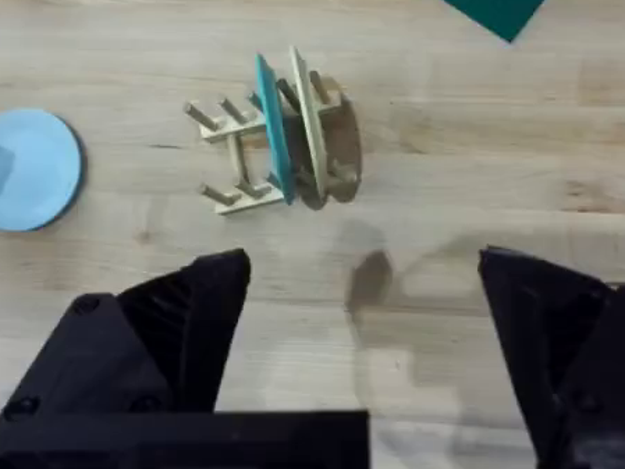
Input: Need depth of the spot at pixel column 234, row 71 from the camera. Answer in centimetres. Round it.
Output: 47 cm
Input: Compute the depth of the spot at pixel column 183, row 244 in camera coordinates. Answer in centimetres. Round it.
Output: 47 cm
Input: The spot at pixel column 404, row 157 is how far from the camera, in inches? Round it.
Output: 17 in
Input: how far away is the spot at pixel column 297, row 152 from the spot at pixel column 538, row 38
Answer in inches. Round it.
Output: 9 in
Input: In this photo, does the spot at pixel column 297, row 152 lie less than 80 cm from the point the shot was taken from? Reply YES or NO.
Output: YES
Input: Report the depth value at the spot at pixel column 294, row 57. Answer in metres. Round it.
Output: 0.34 m
